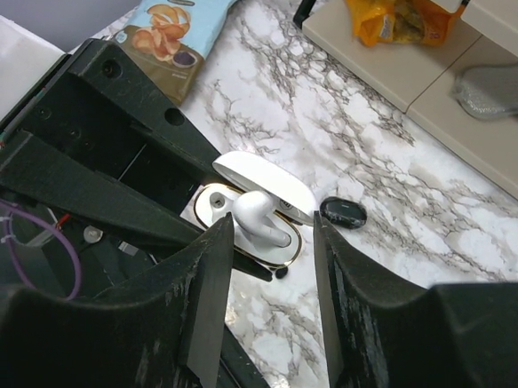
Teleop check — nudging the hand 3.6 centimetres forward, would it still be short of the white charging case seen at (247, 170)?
no
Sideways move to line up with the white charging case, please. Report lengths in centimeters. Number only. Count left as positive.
1.1
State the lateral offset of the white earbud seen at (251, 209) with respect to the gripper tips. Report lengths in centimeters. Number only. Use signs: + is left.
0.9
